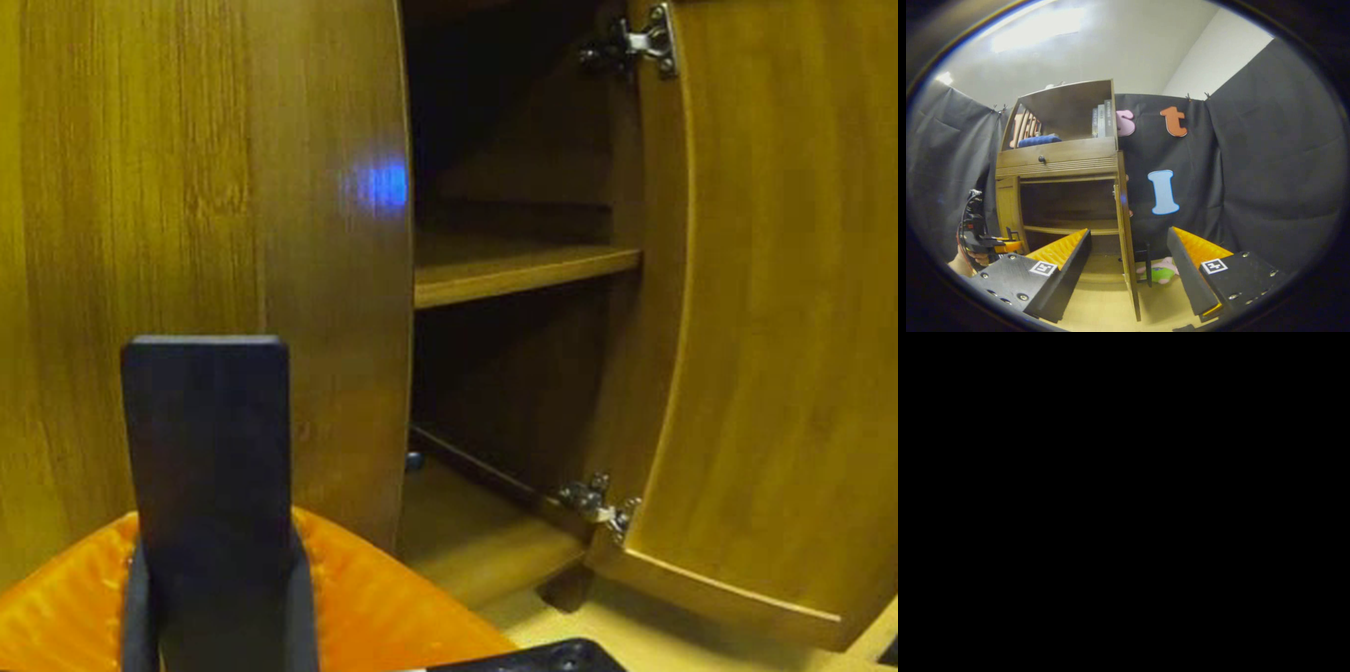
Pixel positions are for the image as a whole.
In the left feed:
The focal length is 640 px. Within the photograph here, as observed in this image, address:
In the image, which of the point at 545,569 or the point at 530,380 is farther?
the point at 530,380

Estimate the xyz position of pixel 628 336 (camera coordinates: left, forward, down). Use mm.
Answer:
(-135, 458, 5)

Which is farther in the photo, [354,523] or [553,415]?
[553,415]

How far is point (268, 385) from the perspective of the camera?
0.109m

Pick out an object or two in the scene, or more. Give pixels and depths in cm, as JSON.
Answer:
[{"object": "handle", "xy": [206, 533], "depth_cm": 11.4}]

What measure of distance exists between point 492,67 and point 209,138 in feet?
1.396

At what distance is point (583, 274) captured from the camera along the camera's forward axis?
1.317ft

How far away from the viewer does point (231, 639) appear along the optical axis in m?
0.120

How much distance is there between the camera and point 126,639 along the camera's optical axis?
85 mm

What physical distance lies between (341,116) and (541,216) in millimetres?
381

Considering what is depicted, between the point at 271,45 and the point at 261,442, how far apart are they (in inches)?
3.95

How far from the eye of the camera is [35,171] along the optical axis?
0.392 ft

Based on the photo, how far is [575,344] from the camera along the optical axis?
506 millimetres

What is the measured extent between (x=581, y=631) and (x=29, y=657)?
55.9 cm

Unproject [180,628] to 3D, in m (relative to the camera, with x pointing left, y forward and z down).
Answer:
(0.050, 0.117, 0.075)

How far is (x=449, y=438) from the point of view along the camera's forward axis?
67.0cm

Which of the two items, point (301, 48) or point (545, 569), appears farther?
point (545, 569)

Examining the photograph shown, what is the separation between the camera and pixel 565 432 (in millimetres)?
533
